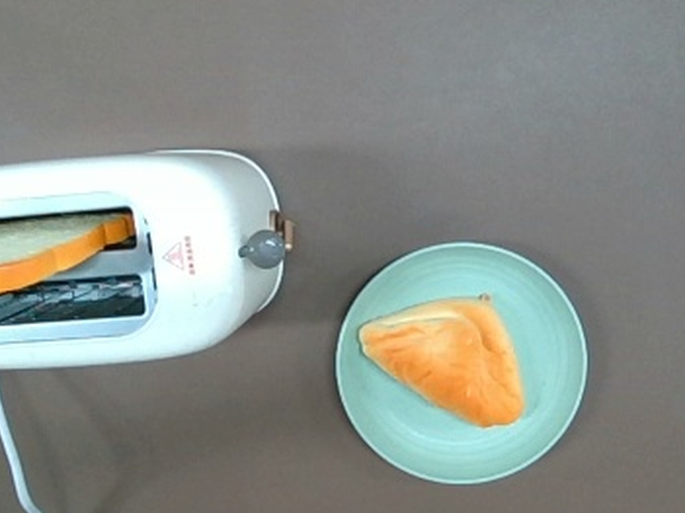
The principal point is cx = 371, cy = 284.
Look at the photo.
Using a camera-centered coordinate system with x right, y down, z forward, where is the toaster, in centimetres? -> (-12.2, 0.4, 46.0)
